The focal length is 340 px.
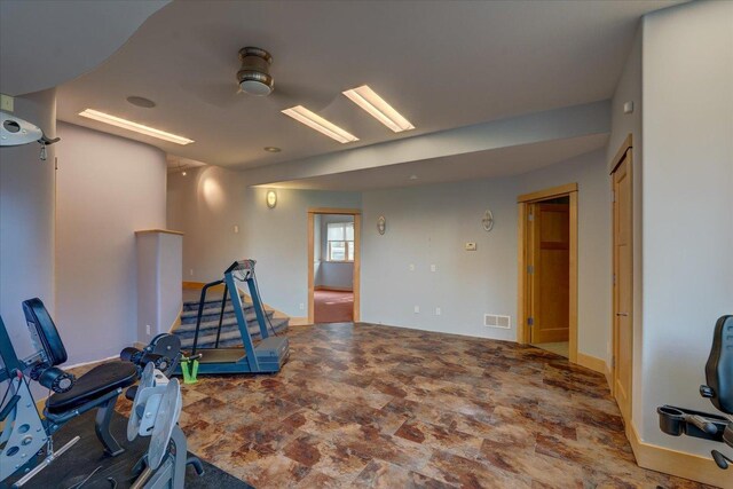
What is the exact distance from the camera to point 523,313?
4.98m

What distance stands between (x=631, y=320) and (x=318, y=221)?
993 centimetres

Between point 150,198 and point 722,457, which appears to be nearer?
point 722,457

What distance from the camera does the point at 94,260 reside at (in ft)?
13.7

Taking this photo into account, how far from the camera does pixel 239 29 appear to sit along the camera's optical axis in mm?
2162

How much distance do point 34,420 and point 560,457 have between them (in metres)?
3.17

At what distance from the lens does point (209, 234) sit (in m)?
6.89

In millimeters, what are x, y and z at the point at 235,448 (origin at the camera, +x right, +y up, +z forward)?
(-919, -1429, 2375)

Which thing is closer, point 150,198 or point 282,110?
point 282,110

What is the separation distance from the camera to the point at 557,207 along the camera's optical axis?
16.9ft

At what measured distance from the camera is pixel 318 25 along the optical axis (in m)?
2.15

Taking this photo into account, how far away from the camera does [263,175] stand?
5805 mm

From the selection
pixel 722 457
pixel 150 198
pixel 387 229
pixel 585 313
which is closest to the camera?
pixel 722 457

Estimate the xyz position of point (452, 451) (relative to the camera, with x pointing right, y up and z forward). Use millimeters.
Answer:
(595, -1426, 2332)

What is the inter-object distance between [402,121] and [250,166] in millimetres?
3163

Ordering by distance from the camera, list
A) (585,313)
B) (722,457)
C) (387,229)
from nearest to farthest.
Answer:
(722,457) < (585,313) < (387,229)

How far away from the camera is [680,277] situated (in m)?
2.04

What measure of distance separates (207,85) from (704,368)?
10.7 feet

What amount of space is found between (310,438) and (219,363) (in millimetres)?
1739

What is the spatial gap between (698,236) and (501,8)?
179 centimetres

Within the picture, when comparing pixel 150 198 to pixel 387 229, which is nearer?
pixel 150 198

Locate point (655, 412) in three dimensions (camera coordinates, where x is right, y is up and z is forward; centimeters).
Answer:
(178, -104, 209)

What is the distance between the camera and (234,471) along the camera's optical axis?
2.12 meters
